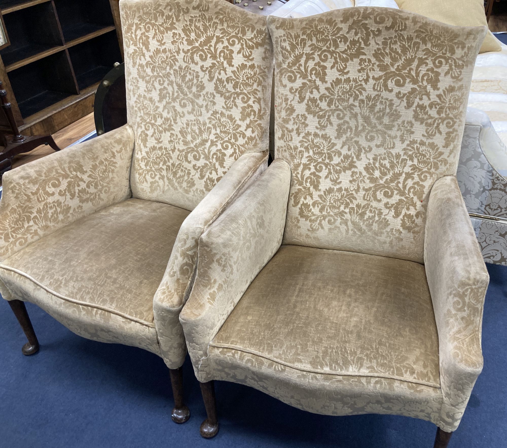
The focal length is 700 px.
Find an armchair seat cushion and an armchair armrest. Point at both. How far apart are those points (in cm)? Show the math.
Armchair seat cushion: pixel (336, 318), depth ≈ 161.0 cm
Armchair armrest: pixel (454, 294), depth ≈ 147.7 cm
Gap across the image ≈ 24.5 cm
Depth gap = 161.0 - 147.7 = 13.3 cm
Total distance = √(gap across the image² + depth gap²) = √(24.5² + 13.3²) = 27.9 cm
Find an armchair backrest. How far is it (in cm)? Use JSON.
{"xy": [369, 123], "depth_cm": 176.8}
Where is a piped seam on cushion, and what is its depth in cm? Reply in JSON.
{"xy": [315, 369], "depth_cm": 152.9}
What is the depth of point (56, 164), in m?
1.958
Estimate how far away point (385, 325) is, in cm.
159.1
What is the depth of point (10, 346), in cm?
209.9
